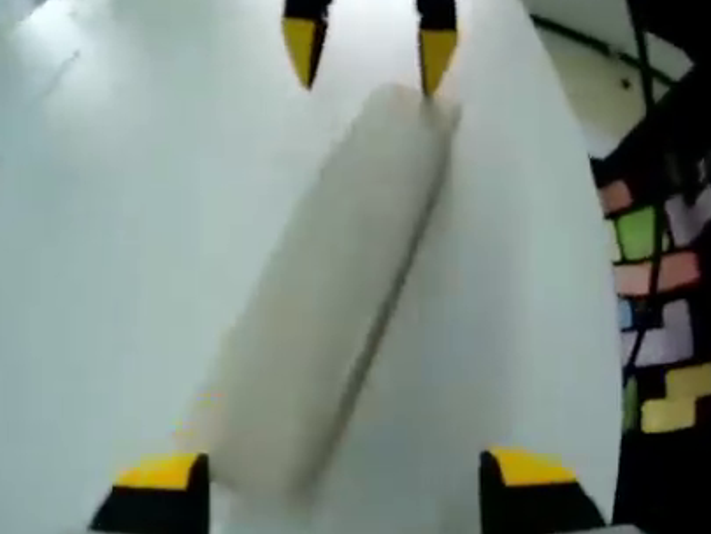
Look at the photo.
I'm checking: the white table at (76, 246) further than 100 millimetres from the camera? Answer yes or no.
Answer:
yes
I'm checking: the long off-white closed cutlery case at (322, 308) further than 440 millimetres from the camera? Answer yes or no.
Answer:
no
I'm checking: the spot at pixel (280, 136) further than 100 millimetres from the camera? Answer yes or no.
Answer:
yes
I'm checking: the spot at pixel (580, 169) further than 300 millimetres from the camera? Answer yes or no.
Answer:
no
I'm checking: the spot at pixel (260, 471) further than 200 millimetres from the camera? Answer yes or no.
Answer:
no
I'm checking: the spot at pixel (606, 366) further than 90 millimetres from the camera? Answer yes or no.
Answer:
yes
